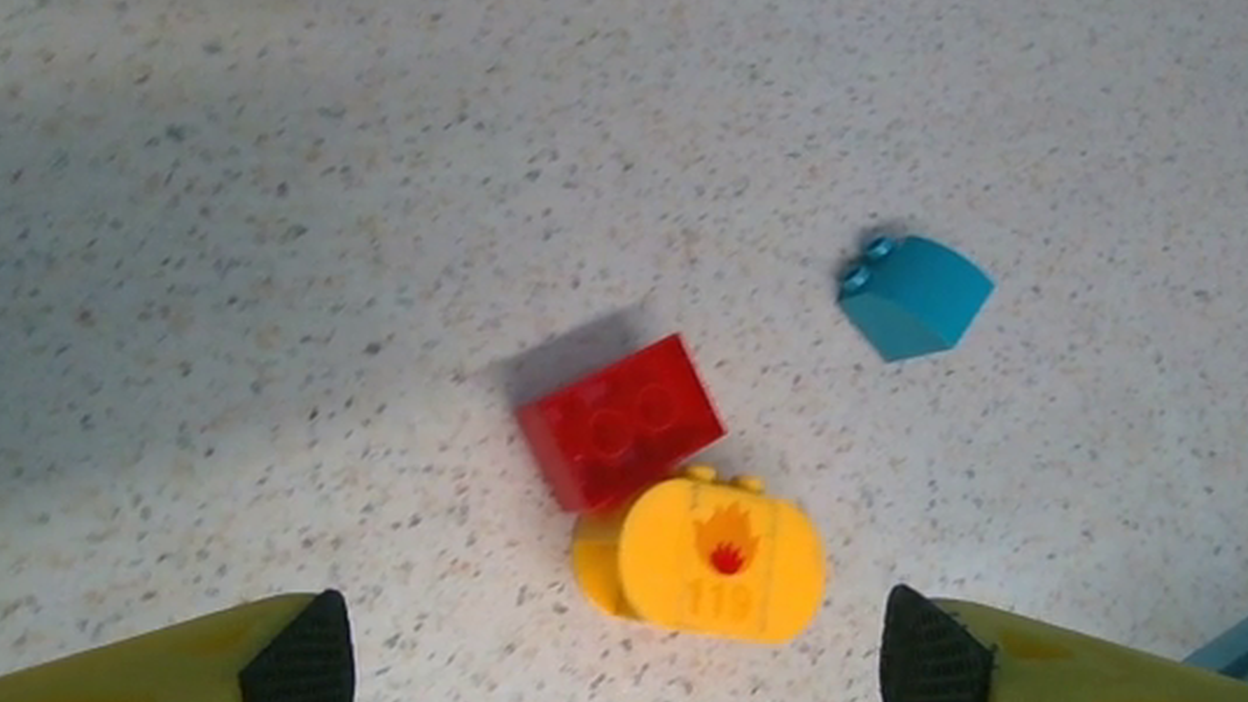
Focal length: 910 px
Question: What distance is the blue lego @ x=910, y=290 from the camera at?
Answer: The camera is 29.2 cm from the blue lego @ x=910, y=290.

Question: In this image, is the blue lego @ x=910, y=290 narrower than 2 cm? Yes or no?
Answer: No.

